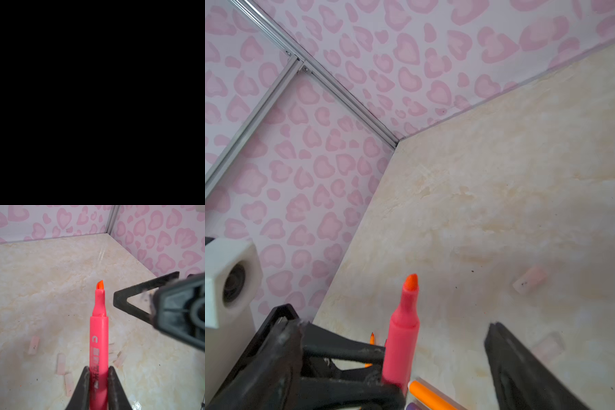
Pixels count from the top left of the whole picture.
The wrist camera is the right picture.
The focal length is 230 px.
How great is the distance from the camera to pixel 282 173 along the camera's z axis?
66.7 cm

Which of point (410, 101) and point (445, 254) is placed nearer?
point (445, 254)

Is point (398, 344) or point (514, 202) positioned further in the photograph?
point (514, 202)

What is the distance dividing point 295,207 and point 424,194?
416mm

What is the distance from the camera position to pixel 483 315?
30.2cm

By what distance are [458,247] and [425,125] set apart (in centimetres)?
47.8

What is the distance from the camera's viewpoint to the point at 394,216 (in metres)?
0.590

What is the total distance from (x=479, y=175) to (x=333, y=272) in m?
0.566

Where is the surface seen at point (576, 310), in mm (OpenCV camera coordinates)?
(164, 98, 241)

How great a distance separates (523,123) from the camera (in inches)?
16.67

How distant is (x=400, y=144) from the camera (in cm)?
79.7

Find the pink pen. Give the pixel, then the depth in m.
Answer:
(401,348), 0.115 m

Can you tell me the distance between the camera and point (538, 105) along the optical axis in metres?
0.420

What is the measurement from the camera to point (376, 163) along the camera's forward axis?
859mm

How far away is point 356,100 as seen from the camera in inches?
30.71

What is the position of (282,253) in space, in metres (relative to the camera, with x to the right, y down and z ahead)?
(-0.387, 0.138, 0.662)

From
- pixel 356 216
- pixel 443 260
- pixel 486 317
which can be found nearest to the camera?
pixel 486 317

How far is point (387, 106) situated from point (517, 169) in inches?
20.03
